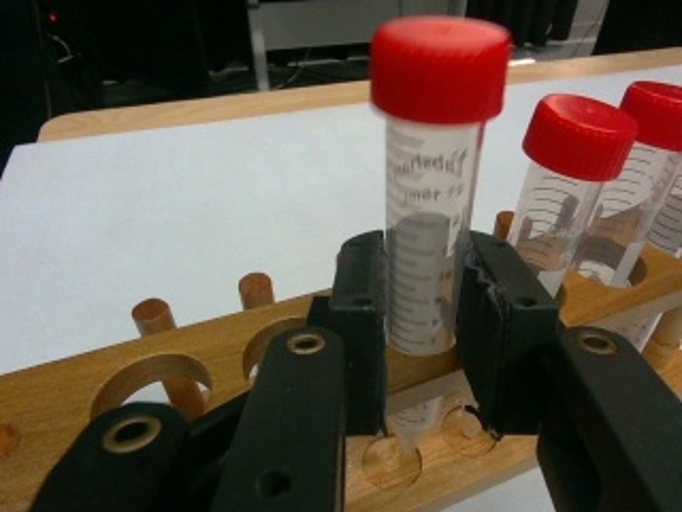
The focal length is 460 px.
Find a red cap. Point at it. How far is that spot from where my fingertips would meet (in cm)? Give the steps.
Where the fingertips would meet: at (419, 287), depth ~ 11.4 cm
Red cap: at (440, 56), depth ~ 5.9 cm
Forward = object depth - fingertip depth = 5.9 - 11.4 = -5.5 cm
Right of the fingertips ~ -0.2 cm
Down from the fingertips ~ -3.3 cm
Total distance = sqrt(forward**2 + right**2 + down**2) = sqrt((-5.5)**2 + (-0.2)**2 + (-3.3)**2) = 6.4 cm
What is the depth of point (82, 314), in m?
0.217
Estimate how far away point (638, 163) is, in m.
0.109
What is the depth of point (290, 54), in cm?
203.4
